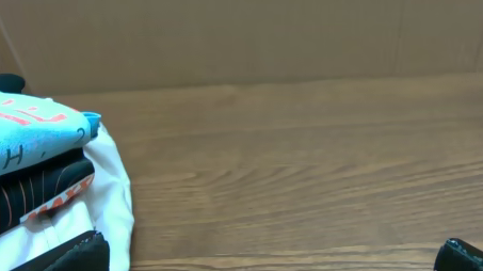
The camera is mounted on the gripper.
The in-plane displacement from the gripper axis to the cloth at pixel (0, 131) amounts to 17.3cm left and 2.4cm down.
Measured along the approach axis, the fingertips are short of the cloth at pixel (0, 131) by 12.2cm.
